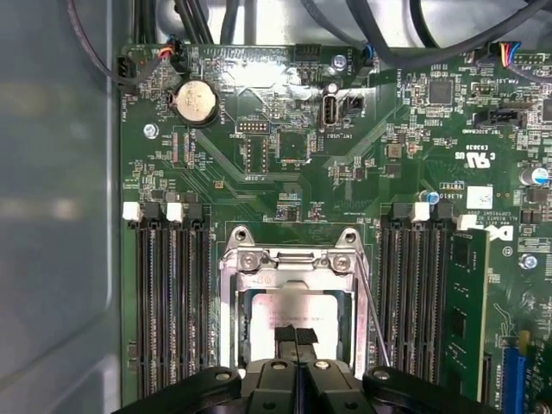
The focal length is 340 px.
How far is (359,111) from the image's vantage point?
0.562 ft

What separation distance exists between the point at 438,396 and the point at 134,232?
0.493 feet

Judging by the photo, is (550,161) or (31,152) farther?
(550,161)

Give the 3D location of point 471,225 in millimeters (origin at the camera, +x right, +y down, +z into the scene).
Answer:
(91, 7, 157)

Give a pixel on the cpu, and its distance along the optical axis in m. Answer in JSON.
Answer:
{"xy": [266, 315], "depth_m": 0.172}

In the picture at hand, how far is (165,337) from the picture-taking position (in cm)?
17.9

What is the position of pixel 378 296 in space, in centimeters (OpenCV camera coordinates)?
(5.3, 4.4, 17.8)

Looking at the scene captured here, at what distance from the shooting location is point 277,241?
17.8 cm

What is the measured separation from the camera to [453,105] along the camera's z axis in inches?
6.87

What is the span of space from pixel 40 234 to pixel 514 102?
0.223 metres

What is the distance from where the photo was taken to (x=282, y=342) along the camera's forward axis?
142 mm

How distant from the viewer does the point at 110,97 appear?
0.170m

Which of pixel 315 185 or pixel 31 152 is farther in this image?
pixel 315 185

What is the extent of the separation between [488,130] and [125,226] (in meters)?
0.195

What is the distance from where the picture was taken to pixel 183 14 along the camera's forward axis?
0.595ft

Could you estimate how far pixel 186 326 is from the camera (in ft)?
0.586

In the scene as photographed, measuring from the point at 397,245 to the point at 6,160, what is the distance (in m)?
0.166
